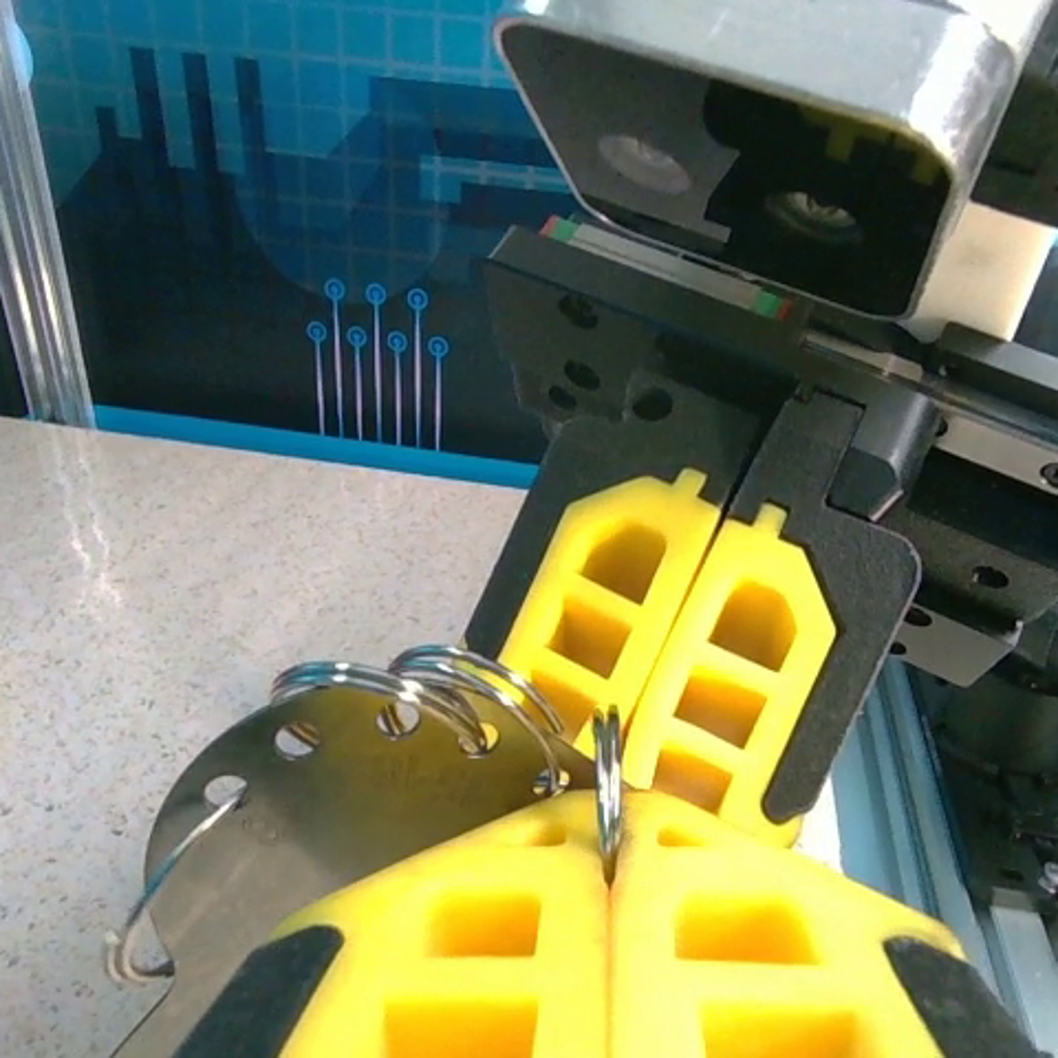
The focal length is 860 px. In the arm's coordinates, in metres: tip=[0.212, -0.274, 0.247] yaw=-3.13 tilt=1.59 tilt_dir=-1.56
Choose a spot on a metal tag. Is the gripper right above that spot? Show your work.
Metal tag: at (347, 799)
Where the gripper would land: below the image
Gap right in the image ≈ -0.032 m
Gap up in the image ≈ 0.012 m
Image right, in the arm's axes = (cos(yaw), sin(yaw)) = (cos(-3.13), sin(-3.13)) = (-1.000, -0.012)
Image up, in the arm's axes = (-sin(yaw), cos(yaw)) = (0.012, -1.000)
Move = gap right · image right + gap up · image up = -0.032 · (-1.000, -0.012) + 0.012 · (0.012, -1.000) = (0.032, -0.012) m
New position = tip + move = (0.212, -0.274) + (0.032, -0.012) = (0.244, -0.286) m
Distance to move = √(0.032² + (-0.012)²) = 0.034 m
Lined up (within 0.02 m)? 0.034 ≥ 0.02, so no
